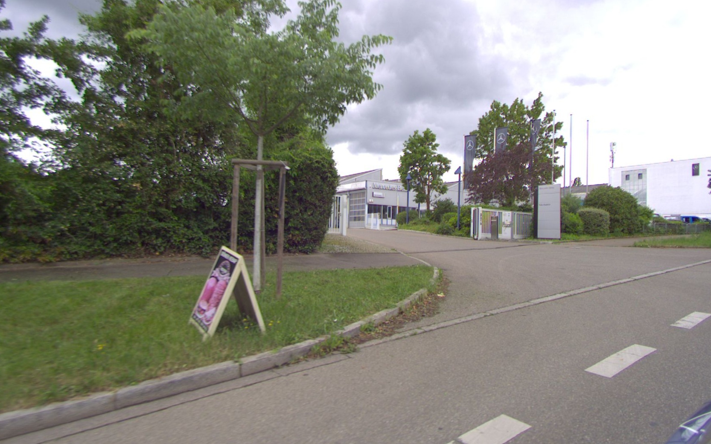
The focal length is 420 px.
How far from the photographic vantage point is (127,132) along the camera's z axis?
9564 mm

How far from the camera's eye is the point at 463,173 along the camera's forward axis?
2906 centimetres

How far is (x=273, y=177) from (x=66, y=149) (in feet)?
15.2

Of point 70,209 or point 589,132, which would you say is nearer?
point 70,209

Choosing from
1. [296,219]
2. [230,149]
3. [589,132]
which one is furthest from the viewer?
[589,132]

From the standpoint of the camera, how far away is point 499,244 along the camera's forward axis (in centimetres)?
2073

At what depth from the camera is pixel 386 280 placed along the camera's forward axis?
26.6 ft

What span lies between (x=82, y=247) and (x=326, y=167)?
632cm

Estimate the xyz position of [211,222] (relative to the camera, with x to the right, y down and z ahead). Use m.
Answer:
(-3.64, 0.02, 10.76)

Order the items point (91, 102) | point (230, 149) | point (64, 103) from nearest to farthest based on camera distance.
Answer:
point (64, 103)
point (91, 102)
point (230, 149)

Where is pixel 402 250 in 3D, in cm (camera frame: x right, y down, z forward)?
(182, 106, 1642)

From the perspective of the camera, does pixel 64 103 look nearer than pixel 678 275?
Yes

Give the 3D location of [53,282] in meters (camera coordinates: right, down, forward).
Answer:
(-4.27, 0.83, 5.98)

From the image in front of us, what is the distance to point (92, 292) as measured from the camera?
18.1 ft

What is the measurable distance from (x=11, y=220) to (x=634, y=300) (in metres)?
12.0

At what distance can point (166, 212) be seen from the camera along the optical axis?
10.1m

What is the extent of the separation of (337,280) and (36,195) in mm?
6336

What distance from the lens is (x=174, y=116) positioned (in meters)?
5.97

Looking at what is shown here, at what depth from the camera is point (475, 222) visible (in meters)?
25.0

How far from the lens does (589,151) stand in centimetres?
3430

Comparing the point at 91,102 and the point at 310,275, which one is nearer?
the point at 310,275

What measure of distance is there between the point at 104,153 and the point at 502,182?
2339cm

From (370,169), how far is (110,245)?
57595 millimetres
